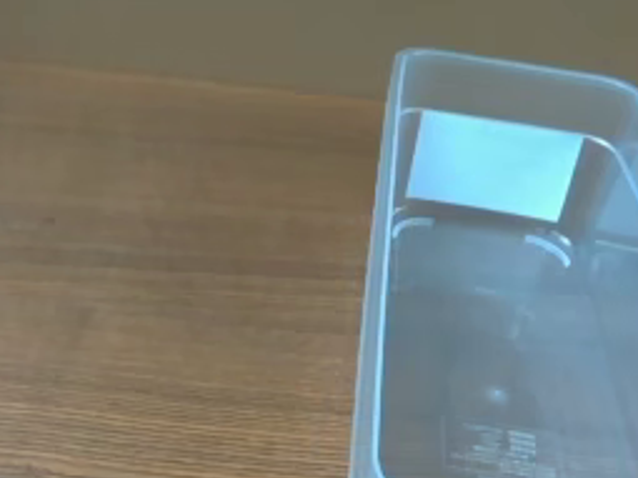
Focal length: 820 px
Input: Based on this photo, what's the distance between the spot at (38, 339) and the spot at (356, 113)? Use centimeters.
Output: about 31.3 centimeters
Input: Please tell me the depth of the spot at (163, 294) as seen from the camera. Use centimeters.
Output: about 39.4 centimeters
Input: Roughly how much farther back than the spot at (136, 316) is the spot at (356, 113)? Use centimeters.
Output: about 21.8 centimeters
